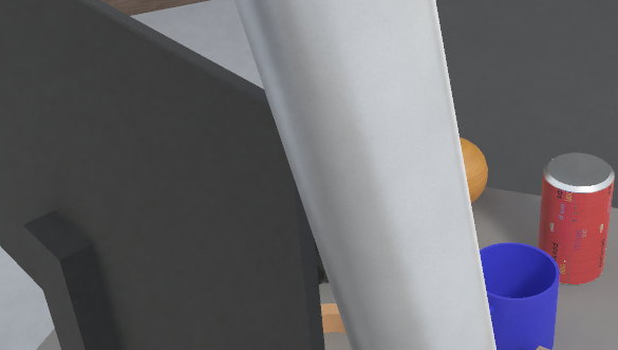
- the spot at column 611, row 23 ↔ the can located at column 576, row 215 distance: 444 mm
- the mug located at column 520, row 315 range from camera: 877 mm
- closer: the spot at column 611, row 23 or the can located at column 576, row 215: The can located at column 576, row 215
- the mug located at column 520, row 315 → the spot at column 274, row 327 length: 445 mm
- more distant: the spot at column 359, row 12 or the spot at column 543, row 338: The spot at column 543, row 338
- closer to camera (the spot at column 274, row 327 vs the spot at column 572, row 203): The spot at column 274, row 327
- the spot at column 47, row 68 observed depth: 585 mm
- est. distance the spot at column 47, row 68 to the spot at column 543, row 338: 534 mm
